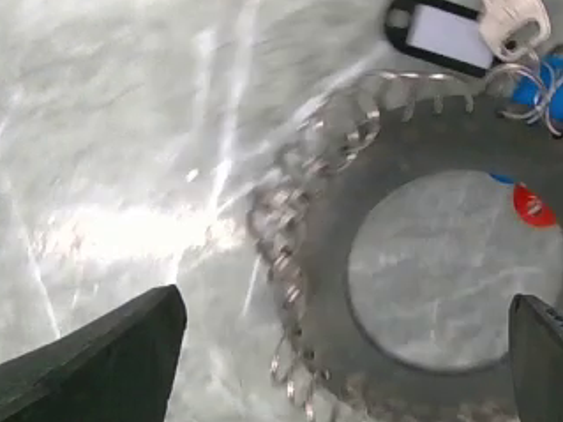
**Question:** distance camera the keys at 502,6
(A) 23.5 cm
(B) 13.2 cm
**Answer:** A

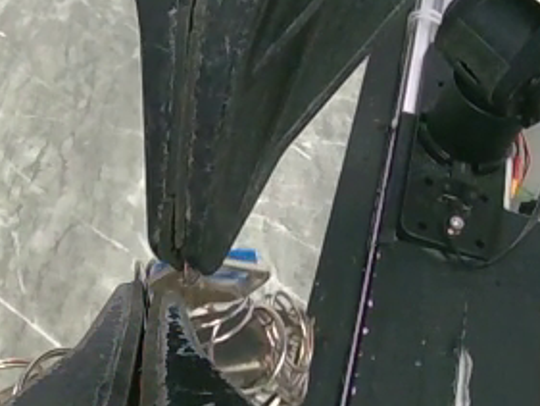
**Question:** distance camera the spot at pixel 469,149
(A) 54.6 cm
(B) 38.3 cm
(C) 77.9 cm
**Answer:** A

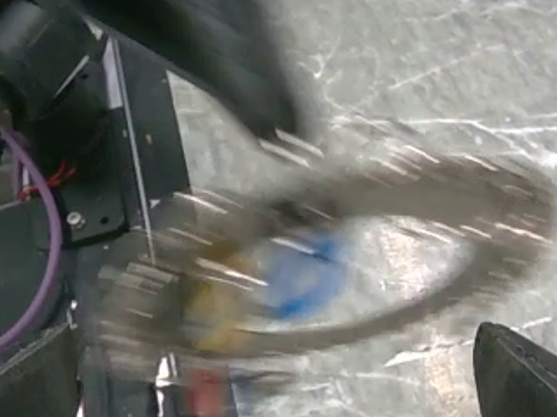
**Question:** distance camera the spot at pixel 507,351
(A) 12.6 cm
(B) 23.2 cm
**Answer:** A

